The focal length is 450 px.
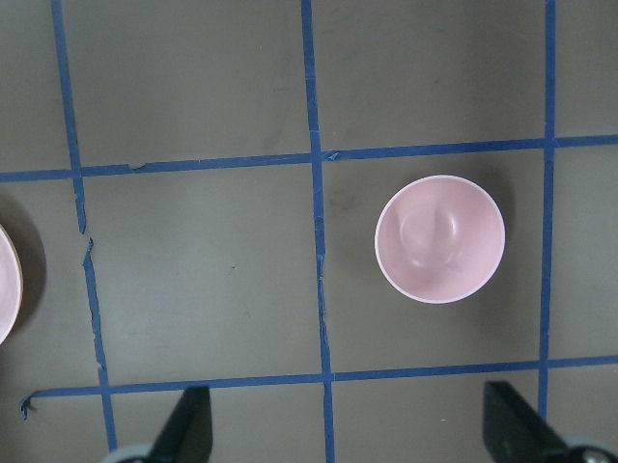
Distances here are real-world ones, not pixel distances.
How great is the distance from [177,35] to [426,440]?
501 mm

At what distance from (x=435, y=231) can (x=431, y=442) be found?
239 millimetres

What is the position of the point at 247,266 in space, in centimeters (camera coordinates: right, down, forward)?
(-6.5, 3.5, 46.9)

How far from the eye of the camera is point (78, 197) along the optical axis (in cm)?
45.7

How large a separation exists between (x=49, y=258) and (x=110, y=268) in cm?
6.4

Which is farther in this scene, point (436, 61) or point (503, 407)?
point (436, 61)

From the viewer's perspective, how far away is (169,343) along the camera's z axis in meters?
0.481

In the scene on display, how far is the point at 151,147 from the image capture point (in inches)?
17.72

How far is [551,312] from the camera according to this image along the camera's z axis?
47.8 centimetres

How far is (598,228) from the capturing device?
18.28 inches

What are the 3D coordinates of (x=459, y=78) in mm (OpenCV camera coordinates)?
(147, -152, 441)

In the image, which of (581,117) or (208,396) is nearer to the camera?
(208,396)

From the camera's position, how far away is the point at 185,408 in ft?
0.423

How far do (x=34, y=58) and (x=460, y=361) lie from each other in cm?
53.5

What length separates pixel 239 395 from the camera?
1.611 ft

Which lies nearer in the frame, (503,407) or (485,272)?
(503,407)

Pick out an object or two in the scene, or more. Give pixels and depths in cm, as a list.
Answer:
- plate [6,285]: 45.8 cm

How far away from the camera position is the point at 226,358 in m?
0.484
